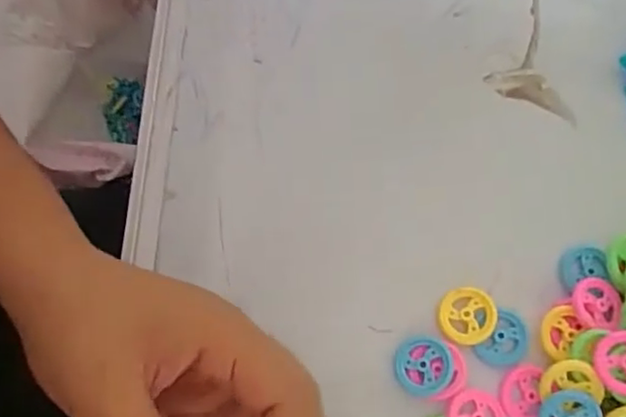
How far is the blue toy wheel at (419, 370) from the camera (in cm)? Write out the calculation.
Edge pixels: (423, 335), (423, 397)
Physical size ≈ 3.1 cm
Apparent size = 397 - 335 = 62 px
Focal length ≈ 590 px
Depth = focal length · physical size / apparent size = 590 · 3.1 / 62 = 29.5 cm
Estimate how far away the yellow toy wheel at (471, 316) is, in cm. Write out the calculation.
Edge pixels: (436, 316), (498, 316)
Physical size ≈ 3.2 cm
Apparent size = 498 - 436 = 62 px
Depth = focal length · physical size / apparent size = 590 · 3.2 / 62 = 30.5 cm
